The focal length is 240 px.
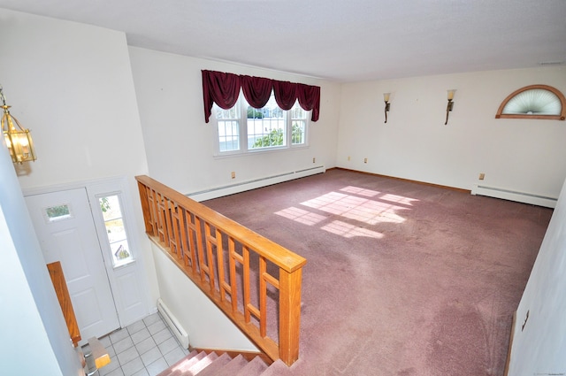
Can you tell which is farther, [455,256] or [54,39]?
[455,256]

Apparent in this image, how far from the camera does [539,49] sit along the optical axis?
280 centimetres

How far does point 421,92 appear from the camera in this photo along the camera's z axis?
502cm

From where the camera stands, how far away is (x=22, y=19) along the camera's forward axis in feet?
6.48

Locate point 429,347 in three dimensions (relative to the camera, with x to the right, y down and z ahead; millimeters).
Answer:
(961, 1046, 1604)

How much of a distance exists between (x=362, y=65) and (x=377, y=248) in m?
2.82

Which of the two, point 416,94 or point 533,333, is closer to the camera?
point 533,333

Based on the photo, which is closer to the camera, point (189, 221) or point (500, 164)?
point (189, 221)

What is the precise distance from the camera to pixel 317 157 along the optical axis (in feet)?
20.2

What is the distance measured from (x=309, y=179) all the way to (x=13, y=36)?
4832 millimetres

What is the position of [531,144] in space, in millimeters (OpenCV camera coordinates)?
(4125, -721, 4062)

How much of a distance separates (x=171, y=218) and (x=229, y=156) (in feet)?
6.46

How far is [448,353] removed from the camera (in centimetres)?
156

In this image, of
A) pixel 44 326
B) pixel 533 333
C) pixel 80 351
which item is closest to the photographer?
pixel 44 326

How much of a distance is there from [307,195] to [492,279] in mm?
2830

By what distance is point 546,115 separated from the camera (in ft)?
12.7

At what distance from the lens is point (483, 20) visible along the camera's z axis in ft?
6.46

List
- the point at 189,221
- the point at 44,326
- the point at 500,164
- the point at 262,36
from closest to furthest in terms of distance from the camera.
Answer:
the point at 44,326, the point at 189,221, the point at 262,36, the point at 500,164

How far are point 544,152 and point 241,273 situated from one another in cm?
512

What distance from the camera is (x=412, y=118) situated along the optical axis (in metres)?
5.25

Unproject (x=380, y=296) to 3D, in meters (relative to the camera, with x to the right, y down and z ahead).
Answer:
(0.82, 0.91, 2.04)

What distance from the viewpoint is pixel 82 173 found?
2.44m

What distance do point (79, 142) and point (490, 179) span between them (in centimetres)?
620
